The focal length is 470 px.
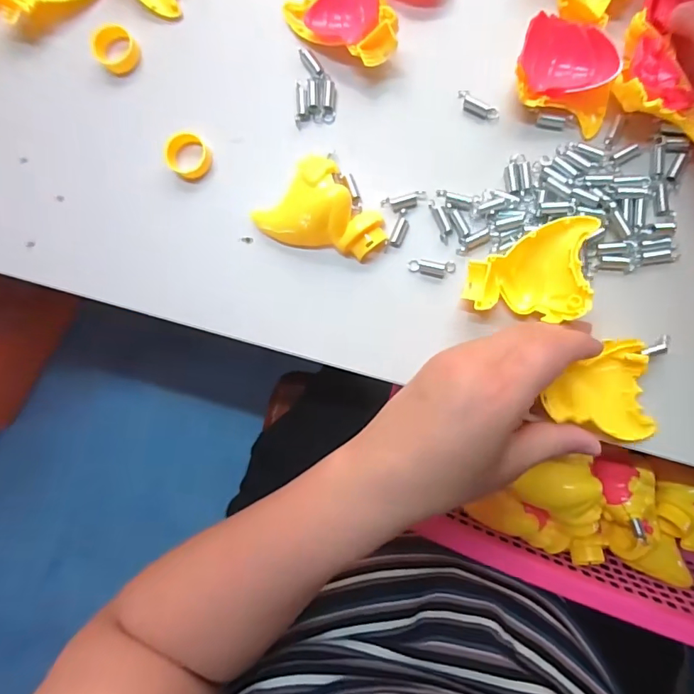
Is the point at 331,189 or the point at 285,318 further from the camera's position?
the point at 285,318

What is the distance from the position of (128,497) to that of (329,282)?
3.831 feet

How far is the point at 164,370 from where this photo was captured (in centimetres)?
115.5

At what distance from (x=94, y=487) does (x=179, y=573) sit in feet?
3.457

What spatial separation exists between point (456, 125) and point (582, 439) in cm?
19.8

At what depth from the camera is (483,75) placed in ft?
0.902

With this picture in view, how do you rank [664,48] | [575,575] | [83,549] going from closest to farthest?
[664,48] < [575,575] < [83,549]

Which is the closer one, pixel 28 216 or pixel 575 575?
pixel 28 216

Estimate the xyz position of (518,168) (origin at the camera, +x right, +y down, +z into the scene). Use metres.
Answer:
(0.103, -0.107, 0.267)

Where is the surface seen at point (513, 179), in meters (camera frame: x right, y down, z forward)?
(0.100, -0.101, 0.268)

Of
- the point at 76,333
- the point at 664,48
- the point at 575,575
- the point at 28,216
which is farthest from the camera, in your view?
the point at 76,333

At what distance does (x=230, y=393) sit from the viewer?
3.971ft

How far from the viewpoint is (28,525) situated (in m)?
1.188

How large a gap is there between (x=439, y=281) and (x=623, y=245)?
0.353ft

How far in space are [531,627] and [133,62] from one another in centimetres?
47.7

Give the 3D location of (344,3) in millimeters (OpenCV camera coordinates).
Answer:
(-1, -209, 274)

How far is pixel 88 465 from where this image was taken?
118.3 cm

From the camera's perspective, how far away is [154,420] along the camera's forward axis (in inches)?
46.95

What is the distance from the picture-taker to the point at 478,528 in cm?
36.2

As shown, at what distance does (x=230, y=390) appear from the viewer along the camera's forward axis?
1210 millimetres

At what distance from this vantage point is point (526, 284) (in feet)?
0.873

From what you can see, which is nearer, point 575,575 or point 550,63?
point 550,63

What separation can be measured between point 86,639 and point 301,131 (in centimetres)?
33.6
